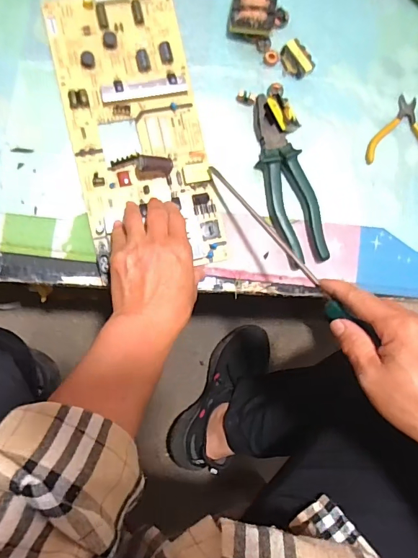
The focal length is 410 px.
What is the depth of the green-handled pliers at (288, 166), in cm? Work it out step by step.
Opposite edges: (262, 94), (304, 263)
True size parallel to the image plane: about 20.0 cm
Apparent size = sqrt((304 - 262)^2 + (263 - 94)^2) = 174 px
Distance = focal length * true size / apparent size = 410 * 20.0 / 174 = 47.1 cm
